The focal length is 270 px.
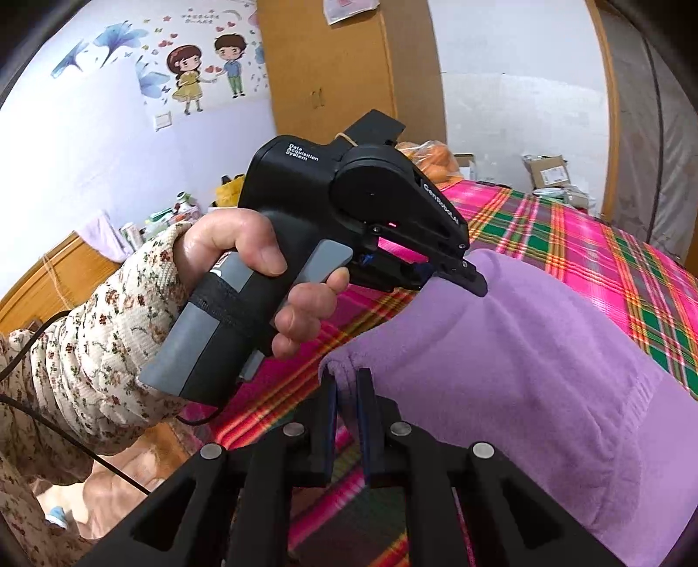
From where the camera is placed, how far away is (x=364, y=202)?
0.409 feet

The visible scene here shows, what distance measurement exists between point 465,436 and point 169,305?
0.542 ft

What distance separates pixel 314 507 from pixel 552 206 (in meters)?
0.683

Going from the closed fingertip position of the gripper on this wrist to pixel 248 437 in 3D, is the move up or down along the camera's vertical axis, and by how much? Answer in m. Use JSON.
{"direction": "down", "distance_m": 0.056}

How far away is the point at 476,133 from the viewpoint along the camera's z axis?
1127mm

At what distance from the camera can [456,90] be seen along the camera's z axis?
102.4cm

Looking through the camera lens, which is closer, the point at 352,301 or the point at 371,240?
the point at 371,240

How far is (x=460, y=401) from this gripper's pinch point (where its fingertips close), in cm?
6.6

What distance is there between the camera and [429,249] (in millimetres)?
154

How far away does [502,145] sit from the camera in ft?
3.516

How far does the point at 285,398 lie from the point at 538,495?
0.175 m

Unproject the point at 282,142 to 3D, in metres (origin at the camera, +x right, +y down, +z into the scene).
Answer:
(-0.030, -0.076, 0.106)

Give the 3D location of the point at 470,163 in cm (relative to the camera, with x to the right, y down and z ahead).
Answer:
(68.1, -78.3, 120.7)

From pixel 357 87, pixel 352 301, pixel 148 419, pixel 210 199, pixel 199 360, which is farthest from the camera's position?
pixel 210 199

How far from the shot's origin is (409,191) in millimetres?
116

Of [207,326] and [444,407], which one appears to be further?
[444,407]

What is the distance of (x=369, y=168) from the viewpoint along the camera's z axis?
0.107m

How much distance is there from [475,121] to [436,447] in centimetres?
161.9

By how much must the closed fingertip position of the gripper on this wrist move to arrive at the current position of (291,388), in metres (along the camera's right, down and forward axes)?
(-0.043, 0.026, 0.065)

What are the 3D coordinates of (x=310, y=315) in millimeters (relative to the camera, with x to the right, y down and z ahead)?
(-17, 5, 125)

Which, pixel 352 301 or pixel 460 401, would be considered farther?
pixel 352 301

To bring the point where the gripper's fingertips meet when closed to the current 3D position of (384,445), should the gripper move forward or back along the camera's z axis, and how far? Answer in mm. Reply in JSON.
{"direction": "back", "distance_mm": 55}

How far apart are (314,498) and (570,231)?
1.762ft

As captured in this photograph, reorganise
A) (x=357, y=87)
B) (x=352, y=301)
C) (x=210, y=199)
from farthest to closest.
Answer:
(x=210, y=199)
(x=357, y=87)
(x=352, y=301)

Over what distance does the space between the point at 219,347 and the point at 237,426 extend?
10.2cm

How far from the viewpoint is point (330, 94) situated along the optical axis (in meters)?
0.963

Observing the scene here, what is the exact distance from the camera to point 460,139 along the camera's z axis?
3.990 feet
